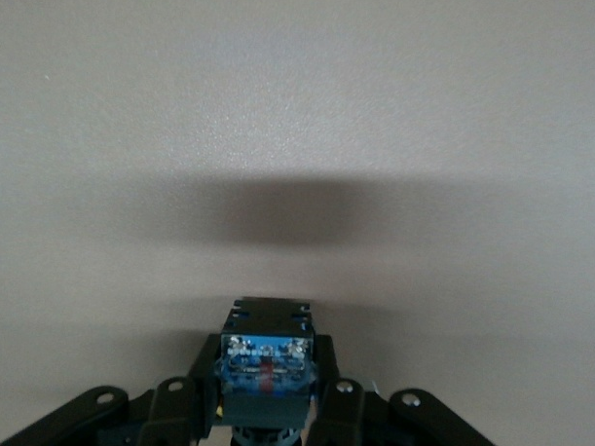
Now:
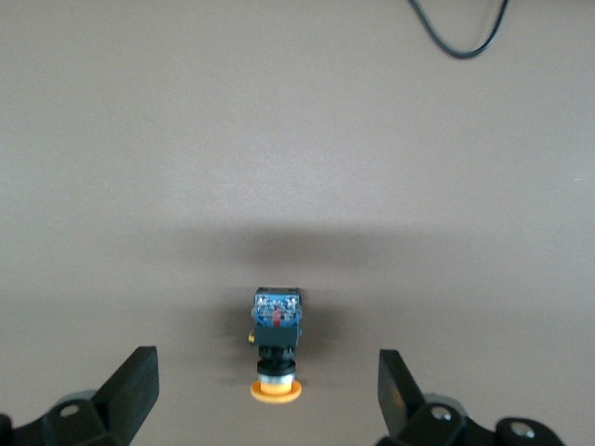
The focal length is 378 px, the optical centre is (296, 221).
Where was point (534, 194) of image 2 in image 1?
out of view
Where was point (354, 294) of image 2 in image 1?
[410, 322]
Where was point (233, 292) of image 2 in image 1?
[190, 318]
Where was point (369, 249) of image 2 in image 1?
[440, 242]
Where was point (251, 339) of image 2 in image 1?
[219, 411]
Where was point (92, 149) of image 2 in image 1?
out of view
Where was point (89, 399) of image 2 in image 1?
on the gripper
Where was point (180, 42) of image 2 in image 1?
out of view
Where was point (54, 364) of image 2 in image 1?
out of view
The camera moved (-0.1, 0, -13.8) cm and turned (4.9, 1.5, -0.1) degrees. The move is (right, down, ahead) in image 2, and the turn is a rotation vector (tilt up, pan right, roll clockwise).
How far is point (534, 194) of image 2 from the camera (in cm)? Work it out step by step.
Match in image 1: out of view, so can't triangulate
Estimated depth ≈ 29.7 cm
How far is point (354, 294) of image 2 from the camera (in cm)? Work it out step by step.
Match in image 1: (410, 322)
Lens distortion: small
Without the rotation = (410, 322) rotated by (-4.9, -1.5, 0.1) degrees = (402, 357)
Parallax in y = 357 - 294 = 63 px
Pixels from centre = 357 - 221 = 136 px
Depth = (focal length · move down - pixels from centre · move ahead) / parallax = (378 · 0 - 136 · (-13.8)) / 63 = (0 - (-1876.8)) / 63 = 1876.8 / 63 = 29.8 cm
